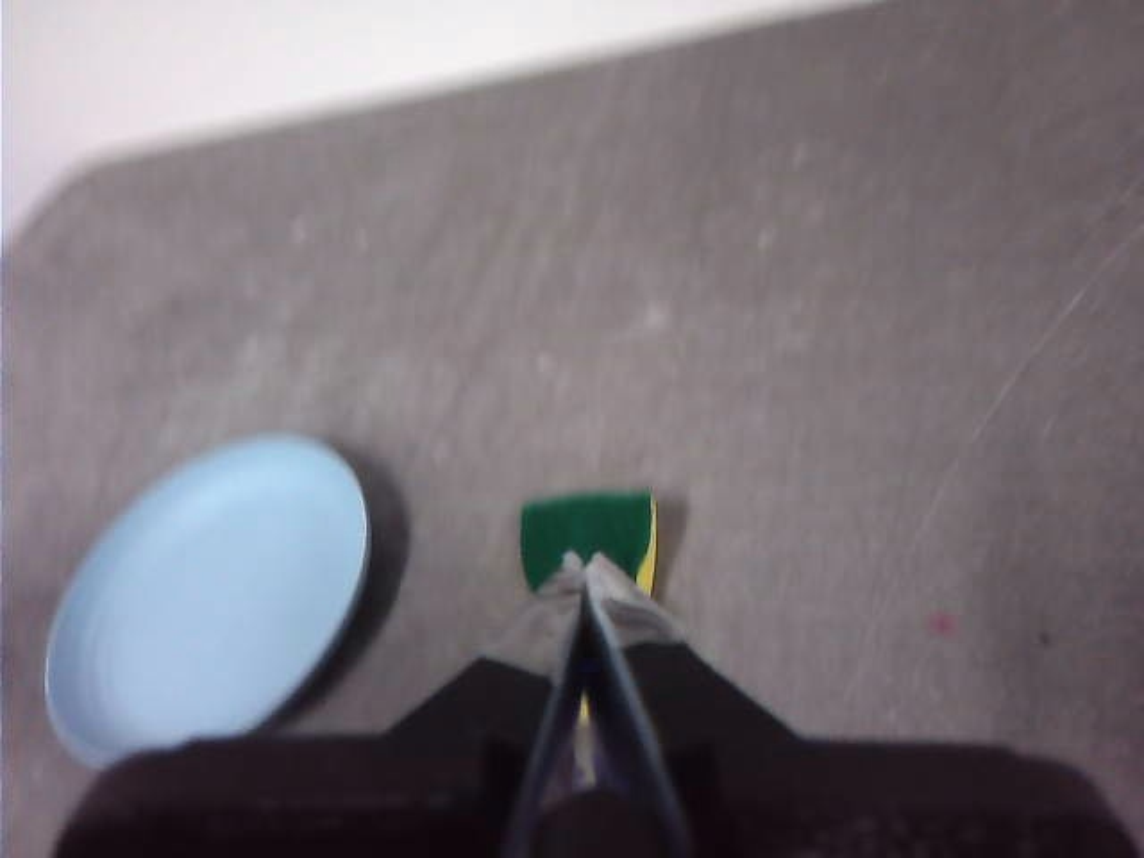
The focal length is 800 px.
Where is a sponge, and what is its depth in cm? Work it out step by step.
Pixel: (587, 533)
Endpoints: (521, 541), (656, 541)
Size in the image = 656 - 521 = 135 px
True size ≈ 6.6 cm
Distance from the camera = focal length · true size / size in the image = 800 · 6.6 / 135 = 39.1 cm
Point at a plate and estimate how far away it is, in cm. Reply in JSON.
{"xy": [204, 596], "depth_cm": 47.8}
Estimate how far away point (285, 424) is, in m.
0.56
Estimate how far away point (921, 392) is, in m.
0.41
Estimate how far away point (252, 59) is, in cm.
81.8
